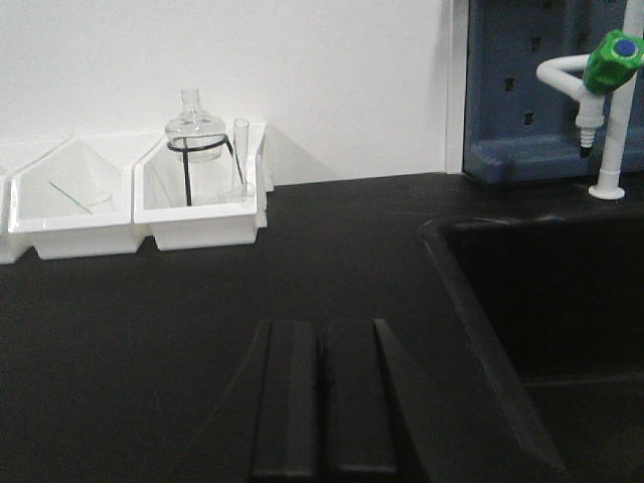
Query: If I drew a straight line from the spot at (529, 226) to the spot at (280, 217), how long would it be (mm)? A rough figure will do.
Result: 342 mm
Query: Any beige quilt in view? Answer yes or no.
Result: no
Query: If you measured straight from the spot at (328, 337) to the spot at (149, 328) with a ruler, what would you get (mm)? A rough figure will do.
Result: 447 mm
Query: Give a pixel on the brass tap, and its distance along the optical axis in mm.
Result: I can't spot any brass tap.
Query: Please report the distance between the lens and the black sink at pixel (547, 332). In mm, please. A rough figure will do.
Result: 721 mm
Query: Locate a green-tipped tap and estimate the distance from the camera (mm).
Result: (601, 71), 449 mm
